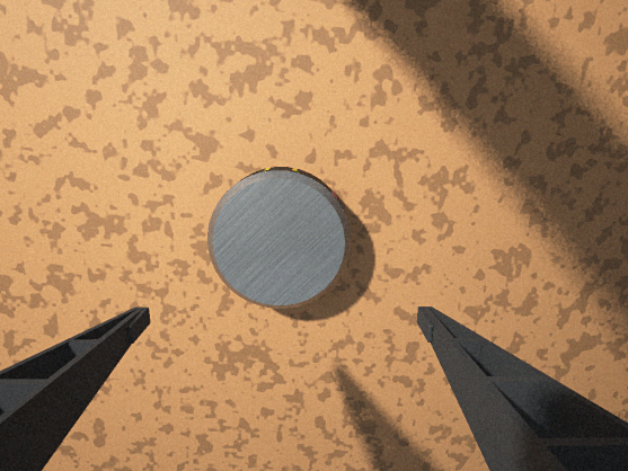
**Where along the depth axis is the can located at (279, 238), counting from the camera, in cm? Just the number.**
23

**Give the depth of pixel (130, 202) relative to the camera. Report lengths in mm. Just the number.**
261

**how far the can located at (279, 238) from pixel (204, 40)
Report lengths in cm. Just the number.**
13

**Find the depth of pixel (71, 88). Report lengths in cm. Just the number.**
24

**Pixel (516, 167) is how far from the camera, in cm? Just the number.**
26

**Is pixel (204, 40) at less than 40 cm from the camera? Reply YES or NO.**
YES.

